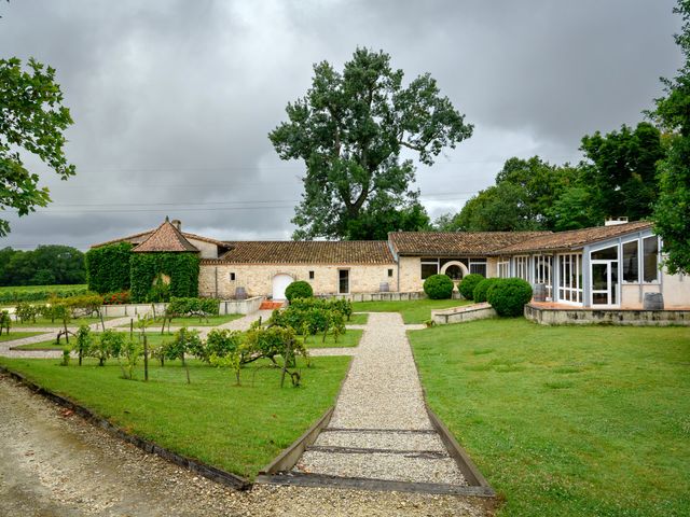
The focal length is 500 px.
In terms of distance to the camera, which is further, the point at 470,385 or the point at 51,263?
the point at 51,263

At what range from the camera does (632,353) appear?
1291cm

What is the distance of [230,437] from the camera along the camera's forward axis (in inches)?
262

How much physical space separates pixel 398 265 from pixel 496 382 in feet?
79.7

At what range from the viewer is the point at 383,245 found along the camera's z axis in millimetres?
38594

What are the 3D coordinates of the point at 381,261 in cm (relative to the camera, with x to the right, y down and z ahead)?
(257, 19, 3547)

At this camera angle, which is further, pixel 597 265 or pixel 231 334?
pixel 597 265

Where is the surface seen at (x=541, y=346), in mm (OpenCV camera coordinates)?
(5765, 2574, 14617)

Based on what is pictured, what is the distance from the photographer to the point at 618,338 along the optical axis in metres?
14.9

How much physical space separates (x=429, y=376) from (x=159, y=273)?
25771 mm

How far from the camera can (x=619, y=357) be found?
12.6 meters

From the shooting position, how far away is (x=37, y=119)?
34.5 ft

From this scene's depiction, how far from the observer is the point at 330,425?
8492 millimetres

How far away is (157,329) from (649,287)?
2069cm

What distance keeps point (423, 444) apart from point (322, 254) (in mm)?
29407

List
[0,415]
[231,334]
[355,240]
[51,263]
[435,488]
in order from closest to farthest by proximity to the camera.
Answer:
[435,488], [0,415], [231,334], [355,240], [51,263]

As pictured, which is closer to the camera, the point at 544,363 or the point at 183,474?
the point at 183,474

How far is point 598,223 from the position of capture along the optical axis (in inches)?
1556

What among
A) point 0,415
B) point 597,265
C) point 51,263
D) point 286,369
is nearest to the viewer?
point 0,415

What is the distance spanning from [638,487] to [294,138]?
40760mm

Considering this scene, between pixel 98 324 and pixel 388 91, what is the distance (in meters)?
31.6

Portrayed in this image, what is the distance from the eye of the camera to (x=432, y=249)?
35.0 meters

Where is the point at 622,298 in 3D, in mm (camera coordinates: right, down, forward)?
(10842, 1579, 19484)
